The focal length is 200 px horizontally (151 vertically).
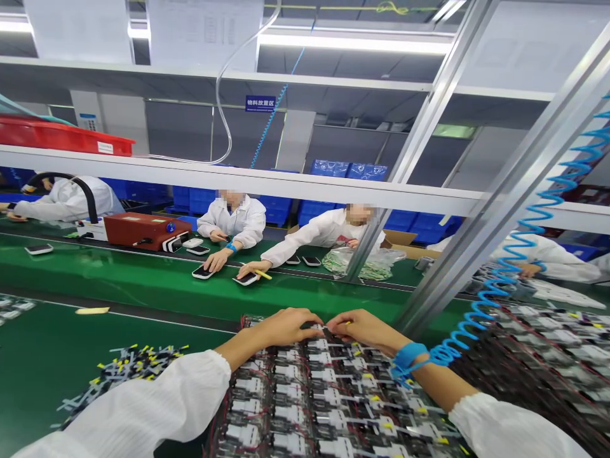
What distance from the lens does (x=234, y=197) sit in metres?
0.98

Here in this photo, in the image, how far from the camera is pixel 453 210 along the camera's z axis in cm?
39.3

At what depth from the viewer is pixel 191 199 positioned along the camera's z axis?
11.482 feet

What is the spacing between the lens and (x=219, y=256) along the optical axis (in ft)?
2.42

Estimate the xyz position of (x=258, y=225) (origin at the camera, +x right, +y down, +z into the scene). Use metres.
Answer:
(-0.244, -0.025, 1.016)

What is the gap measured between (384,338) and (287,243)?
57.6 cm

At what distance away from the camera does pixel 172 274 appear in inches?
26.74

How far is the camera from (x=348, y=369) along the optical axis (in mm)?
360

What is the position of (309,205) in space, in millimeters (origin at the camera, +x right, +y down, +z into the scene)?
(48, -589, 3834)

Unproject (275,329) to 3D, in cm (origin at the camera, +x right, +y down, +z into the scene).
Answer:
(-5.0, 22.4, 32.8)

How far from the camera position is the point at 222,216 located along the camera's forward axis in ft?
3.65

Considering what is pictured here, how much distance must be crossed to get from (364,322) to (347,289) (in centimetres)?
56.2

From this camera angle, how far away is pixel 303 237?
929mm

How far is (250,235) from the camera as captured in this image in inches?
37.30

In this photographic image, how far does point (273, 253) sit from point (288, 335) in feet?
1.52

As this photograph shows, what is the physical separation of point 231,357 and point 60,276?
1.09m
